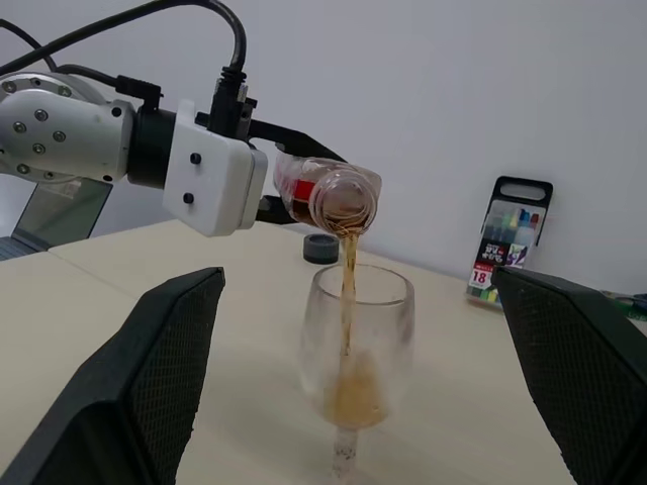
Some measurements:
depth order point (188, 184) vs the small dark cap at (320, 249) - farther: The small dark cap at (320, 249).
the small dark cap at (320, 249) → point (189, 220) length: 46.7 centimeters.
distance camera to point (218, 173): 19.1 centimeters.
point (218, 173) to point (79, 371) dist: 14.2 centimeters.
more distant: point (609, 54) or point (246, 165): Point (609, 54).
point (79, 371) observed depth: 6.0 centimeters.
